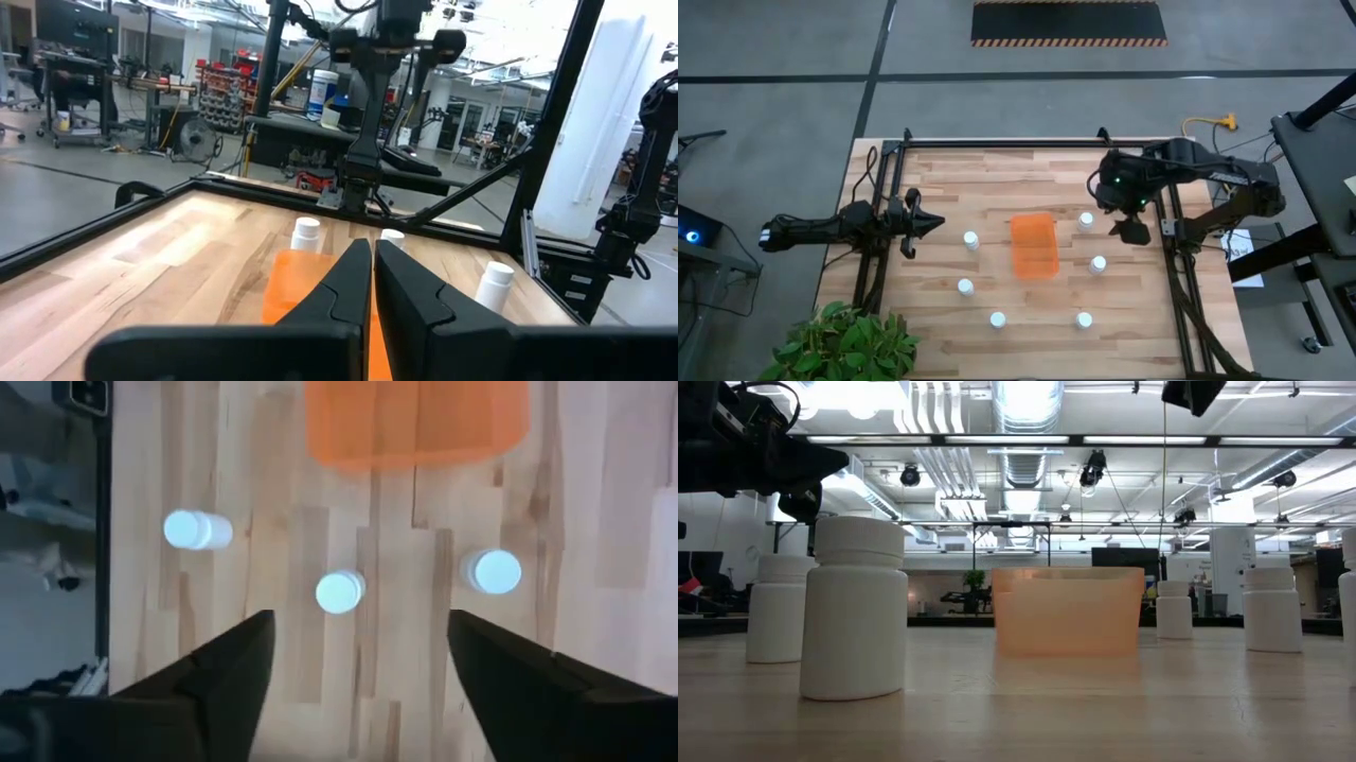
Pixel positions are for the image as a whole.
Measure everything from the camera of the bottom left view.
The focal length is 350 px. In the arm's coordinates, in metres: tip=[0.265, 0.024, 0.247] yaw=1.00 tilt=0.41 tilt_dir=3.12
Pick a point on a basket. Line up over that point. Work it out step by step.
Basket: at (417, 420)
Going straight down, the gripper lands at: (402, 585)
Error right in the picture: about 0.013 m
Error up in the picture: about 0.170 m
Picture right, in the arm's axes = (cos(yaw), sin(yaw)) = (cos(1.00), sin(1.00)) = (0.540, 0.841)
Picture up, in the arm's axes = (-sin(yaw), cos(yaw)) = (-0.841, 0.540)
Move = error right * picture right + error up * picture up = 0.013 * (0.540, 0.841) + 0.170 * (-0.841, 0.540) = (-0.136, 0.103) m
Goal = tip + move = (0.265, 0.024) + (-0.136, 0.103) = (0.129, 0.127) m
Distance to move = sqrt((-0.136)^2 + 0.103^2) = 0.171 m
Lined up before moving (within 0.02 m)? 0.171 >= 0.02, so no
